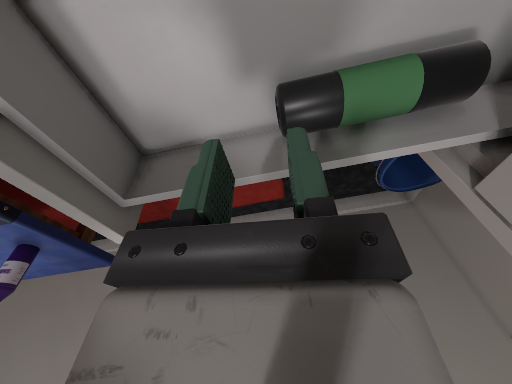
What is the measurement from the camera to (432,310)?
2.752 ft

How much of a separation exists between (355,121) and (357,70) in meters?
0.046

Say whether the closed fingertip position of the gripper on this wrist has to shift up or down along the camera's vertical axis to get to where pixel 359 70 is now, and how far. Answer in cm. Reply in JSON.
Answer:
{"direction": "up", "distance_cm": 8.9}

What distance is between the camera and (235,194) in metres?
1.103

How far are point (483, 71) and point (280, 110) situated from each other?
0.180 m

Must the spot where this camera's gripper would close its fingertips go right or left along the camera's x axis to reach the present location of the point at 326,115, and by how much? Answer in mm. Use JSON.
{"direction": "right", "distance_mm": 67}

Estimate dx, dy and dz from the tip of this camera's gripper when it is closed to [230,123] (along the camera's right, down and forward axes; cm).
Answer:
(-3.3, -6.2, 11.5)

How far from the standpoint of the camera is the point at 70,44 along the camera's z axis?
0.173m

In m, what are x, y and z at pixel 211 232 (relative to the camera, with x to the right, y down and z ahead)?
(-0.016, 0.014, 0.070)

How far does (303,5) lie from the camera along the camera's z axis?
0.544ft

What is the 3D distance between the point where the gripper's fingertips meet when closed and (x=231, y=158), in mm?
111

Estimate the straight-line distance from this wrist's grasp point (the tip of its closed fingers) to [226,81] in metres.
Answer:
0.125

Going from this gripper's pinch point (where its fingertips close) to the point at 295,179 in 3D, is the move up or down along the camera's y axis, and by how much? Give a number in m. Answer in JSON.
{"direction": "down", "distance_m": 0.017}

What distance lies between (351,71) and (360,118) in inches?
1.74

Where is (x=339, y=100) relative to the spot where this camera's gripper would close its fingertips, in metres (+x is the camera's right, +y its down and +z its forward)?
(0.077, -0.063, 0.055)

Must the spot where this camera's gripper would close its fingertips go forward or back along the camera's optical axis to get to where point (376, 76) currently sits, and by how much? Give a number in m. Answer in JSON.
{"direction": "forward", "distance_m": 0.049}

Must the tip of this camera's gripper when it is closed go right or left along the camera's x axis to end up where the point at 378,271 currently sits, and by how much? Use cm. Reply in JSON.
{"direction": "right", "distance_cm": 3.2}

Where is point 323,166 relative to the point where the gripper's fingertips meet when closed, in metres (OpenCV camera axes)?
(0.070, -0.004, 0.079)

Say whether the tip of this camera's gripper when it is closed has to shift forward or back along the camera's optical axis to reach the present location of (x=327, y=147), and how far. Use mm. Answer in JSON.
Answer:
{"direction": "forward", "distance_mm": 88}

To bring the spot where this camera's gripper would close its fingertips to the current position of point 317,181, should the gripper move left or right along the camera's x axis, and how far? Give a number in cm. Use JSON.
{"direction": "right", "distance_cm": 2.5}
